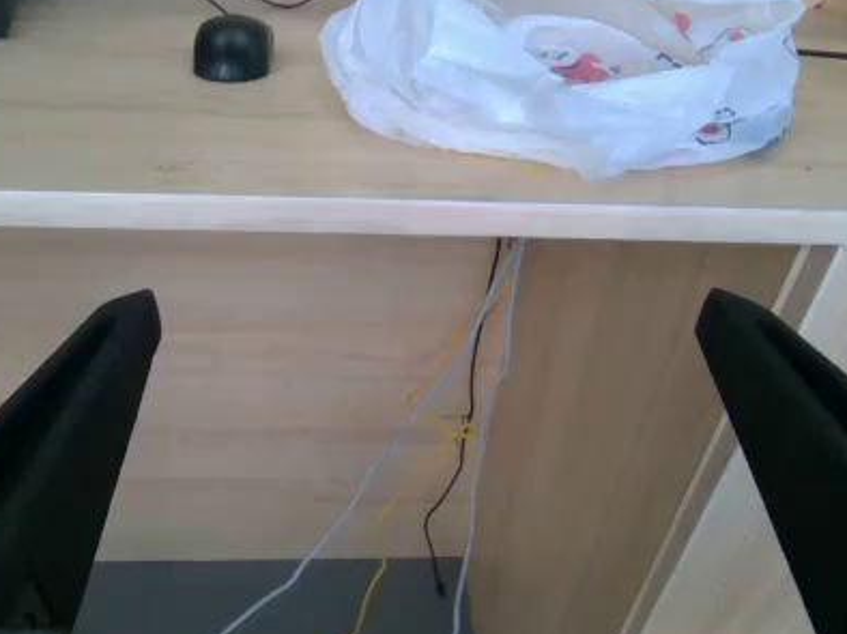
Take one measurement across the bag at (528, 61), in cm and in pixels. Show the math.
Actual span ≈ 27.8 cm
Edges: (325, 61), (798, 61)
Span in the image = 798 - 325 = 473 px
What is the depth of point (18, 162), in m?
0.335
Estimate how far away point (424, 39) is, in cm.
29.1
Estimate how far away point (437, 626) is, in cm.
110.6
